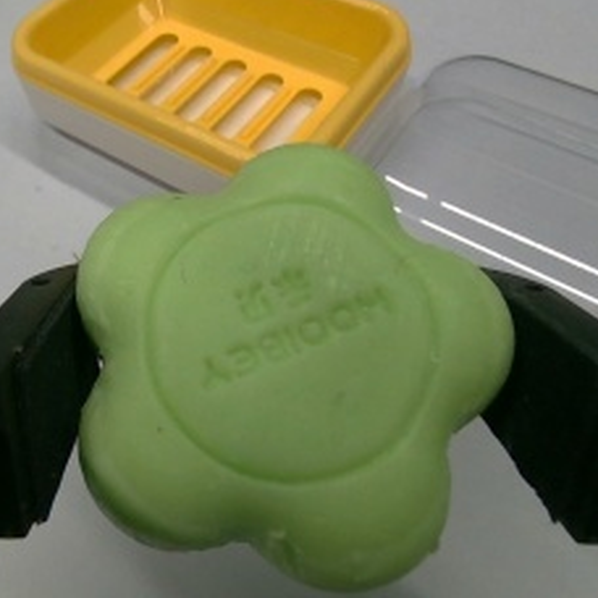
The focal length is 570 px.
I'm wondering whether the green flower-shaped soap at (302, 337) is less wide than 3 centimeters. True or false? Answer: False
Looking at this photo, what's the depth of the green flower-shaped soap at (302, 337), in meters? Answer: Roughly 0.069 meters
